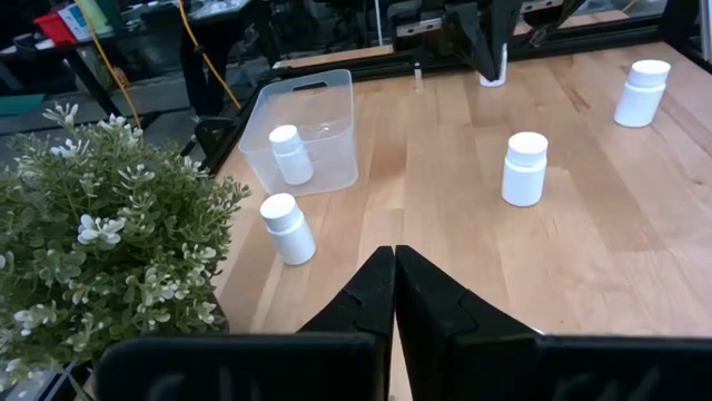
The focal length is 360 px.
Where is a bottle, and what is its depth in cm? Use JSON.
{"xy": [285, 222], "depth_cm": 34.9}
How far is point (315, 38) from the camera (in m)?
2.93
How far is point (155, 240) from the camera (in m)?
0.21
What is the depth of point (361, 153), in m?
0.52
